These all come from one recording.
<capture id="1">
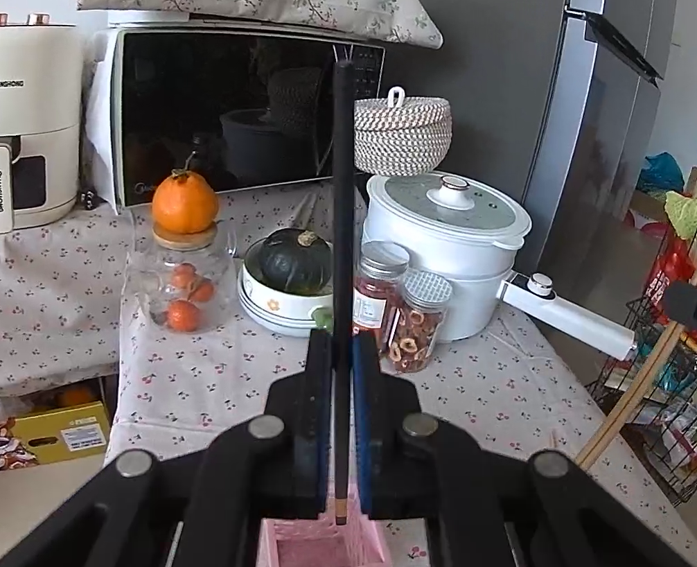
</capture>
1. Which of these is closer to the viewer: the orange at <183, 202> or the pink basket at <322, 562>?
The pink basket.
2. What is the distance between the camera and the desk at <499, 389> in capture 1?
525 mm.
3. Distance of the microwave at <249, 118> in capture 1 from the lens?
584 mm.
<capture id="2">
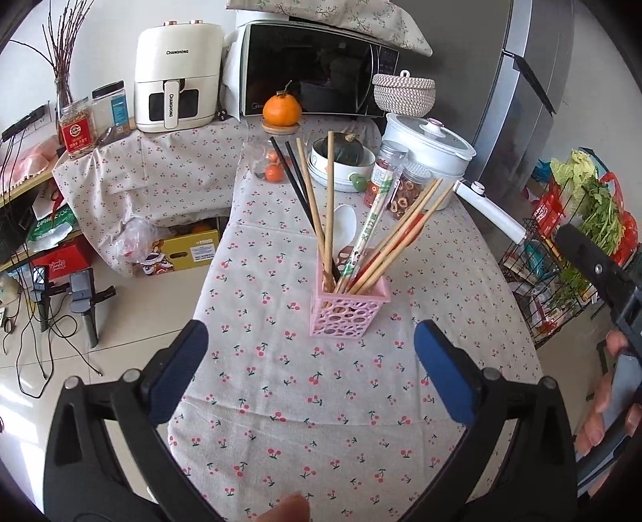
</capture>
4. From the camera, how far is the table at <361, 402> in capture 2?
249 mm.
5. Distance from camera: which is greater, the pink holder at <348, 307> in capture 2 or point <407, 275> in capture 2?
Point <407, 275> in capture 2.
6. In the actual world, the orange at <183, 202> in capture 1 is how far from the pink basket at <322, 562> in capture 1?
396 mm.
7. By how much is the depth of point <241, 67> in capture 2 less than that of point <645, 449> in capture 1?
108 mm.
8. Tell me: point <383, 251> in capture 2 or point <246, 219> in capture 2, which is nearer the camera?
Point <383, 251> in capture 2.
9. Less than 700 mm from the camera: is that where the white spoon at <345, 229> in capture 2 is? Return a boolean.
True
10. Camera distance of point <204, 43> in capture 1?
469 mm.
